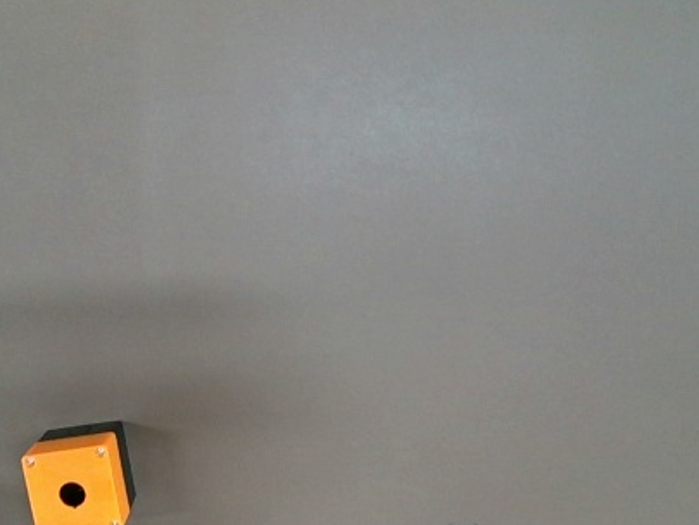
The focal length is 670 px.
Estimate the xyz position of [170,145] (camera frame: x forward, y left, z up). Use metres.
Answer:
(0.562, 0.153, 0.099)

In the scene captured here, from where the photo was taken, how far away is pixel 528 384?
0.623m

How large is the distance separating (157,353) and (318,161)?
0.219m

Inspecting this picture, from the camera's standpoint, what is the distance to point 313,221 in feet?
1.915

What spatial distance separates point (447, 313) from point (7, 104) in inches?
16.50

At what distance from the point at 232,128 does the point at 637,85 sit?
1.159 ft

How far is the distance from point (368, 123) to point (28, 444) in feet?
1.364

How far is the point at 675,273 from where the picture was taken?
628 mm

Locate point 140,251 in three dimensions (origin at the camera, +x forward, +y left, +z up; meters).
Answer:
(0.568, 0.181, 0.010)

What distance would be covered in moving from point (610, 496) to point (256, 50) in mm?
523

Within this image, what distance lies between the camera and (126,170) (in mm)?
560

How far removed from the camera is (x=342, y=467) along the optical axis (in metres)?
0.610

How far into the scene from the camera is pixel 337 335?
1.958 feet

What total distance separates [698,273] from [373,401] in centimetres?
31.7

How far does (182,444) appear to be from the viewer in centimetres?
59.0

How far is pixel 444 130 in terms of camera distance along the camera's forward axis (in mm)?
590

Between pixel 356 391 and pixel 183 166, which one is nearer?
pixel 183 166

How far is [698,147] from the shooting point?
61.8 cm

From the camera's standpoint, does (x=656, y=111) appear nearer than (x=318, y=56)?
No

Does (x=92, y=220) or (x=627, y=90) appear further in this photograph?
(x=627, y=90)

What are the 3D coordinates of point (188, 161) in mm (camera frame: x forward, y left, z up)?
(566, 137, 86)
